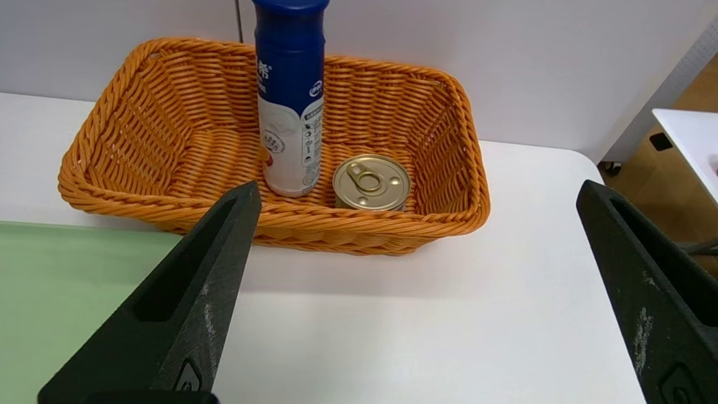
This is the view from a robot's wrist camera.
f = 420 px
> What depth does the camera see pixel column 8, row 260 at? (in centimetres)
Roughly 33.7 cm.
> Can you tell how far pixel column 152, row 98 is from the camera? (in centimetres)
Close to 37.7 cm.
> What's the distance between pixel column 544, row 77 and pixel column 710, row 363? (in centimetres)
roughly 41.5 cm
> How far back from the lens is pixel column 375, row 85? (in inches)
Estimated at 16.1 in.
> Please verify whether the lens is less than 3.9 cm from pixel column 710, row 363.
no
